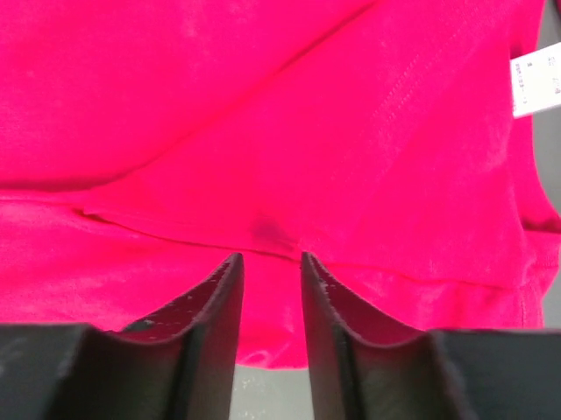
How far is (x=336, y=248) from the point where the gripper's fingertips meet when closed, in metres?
0.032

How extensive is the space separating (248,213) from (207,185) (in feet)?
0.071

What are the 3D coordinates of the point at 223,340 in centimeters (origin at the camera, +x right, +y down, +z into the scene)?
(-1.6, 3.6, 9.5)

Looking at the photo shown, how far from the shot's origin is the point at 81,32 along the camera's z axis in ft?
0.431

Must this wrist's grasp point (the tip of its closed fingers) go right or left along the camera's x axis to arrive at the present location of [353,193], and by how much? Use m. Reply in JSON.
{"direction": "right", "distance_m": 0.037}

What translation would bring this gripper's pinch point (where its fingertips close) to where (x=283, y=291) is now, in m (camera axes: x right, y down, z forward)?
(0.005, 0.019, 0.021)

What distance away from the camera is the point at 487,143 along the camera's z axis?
15.6 cm

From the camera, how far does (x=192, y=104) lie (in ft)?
0.477

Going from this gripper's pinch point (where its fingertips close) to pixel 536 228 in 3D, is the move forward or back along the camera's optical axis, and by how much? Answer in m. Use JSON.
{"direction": "forward", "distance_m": 0.027}

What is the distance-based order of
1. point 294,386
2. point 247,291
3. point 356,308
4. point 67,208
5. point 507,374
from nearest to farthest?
point 507,374 → point 356,308 → point 67,208 → point 247,291 → point 294,386

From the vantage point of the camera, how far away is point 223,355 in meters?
0.094

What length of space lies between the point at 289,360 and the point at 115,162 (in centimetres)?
13.0

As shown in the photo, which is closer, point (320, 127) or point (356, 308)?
point (356, 308)

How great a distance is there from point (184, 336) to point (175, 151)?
0.321ft

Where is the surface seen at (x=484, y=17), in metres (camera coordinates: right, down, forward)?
(0.085, -0.081, 0.141)

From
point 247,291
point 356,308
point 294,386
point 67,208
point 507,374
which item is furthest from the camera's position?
point 294,386

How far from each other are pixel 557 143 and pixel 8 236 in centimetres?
26.3

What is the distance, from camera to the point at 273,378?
195 mm

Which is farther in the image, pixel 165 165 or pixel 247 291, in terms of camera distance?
pixel 247 291

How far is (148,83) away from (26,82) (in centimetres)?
4.4

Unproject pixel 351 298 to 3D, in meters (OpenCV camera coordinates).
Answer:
(0.020, 0.023, 0.094)

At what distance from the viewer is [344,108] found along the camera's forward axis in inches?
5.84

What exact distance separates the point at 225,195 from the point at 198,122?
0.034m

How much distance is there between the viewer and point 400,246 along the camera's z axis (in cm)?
16.4

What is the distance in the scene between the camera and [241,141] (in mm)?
148

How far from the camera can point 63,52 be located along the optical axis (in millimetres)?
131

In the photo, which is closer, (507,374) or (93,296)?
(507,374)
